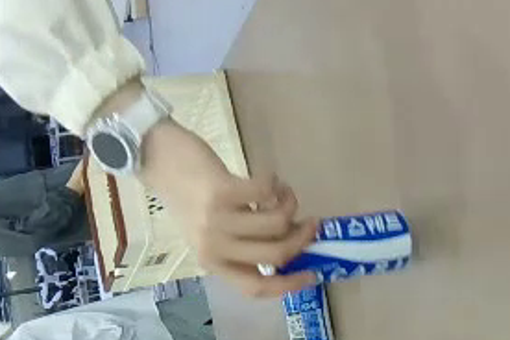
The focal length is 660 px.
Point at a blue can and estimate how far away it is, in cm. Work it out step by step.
Position in the image: (355, 244)
Endpoints: (339, 218), (348, 275)
Size in pixels = sqrt((348 - 339)^2 + (275 - 218)^2) = 58 px
Physical size ≈ 4.9 cm
Depth = focal length * physical size / size in pixels = 660 * 4.9 / 58 = 55.8 cm
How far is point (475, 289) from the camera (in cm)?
51.2
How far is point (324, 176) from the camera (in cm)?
73.7
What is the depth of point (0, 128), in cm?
549.9
